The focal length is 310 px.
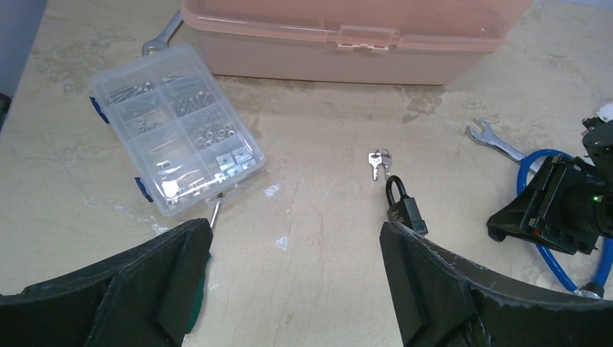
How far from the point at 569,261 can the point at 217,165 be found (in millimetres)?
522

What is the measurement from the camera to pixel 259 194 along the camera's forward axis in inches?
15.93

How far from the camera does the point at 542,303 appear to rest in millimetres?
53

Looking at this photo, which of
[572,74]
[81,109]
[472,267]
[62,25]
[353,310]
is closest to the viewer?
[472,267]

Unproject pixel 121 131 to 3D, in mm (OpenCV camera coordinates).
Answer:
(-220, -52, 355)

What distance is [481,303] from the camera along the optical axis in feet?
0.210

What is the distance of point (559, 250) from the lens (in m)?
0.366

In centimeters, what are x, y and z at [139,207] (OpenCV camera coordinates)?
(-20.7, 3.7, 37.2)

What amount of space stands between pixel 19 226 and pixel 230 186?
233 millimetres

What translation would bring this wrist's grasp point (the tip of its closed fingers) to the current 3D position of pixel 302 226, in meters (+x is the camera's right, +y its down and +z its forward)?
(-0.003, 0.041, 0.252)

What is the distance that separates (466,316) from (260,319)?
1.074 ft

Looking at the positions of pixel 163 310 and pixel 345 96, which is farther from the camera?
pixel 345 96

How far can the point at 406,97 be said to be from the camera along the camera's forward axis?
19.94 inches

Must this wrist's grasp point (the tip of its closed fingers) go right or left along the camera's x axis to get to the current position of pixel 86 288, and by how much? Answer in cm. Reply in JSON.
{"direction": "left", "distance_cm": 4.2}

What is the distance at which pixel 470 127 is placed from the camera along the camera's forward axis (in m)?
0.502

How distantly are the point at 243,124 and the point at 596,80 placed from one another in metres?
0.701

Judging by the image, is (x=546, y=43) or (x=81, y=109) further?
(x=546, y=43)

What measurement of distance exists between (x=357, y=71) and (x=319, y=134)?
10.9 cm

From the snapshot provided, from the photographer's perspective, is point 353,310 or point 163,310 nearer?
point 163,310

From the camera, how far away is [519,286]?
0.244 feet

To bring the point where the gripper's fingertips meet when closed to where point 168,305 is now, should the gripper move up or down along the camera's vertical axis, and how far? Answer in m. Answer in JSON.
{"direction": "down", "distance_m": 0.019}

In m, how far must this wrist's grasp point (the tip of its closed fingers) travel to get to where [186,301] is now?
0.055

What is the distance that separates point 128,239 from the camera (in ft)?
1.172

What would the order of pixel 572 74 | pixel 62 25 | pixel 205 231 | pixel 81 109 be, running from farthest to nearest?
pixel 572 74 → pixel 62 25 → pixel 81 109 → pixel 205 231

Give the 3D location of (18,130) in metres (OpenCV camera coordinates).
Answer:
(-0.360, -0.056, 0.377)

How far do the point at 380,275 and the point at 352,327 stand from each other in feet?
0.237

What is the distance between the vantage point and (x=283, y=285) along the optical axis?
0.371 metres
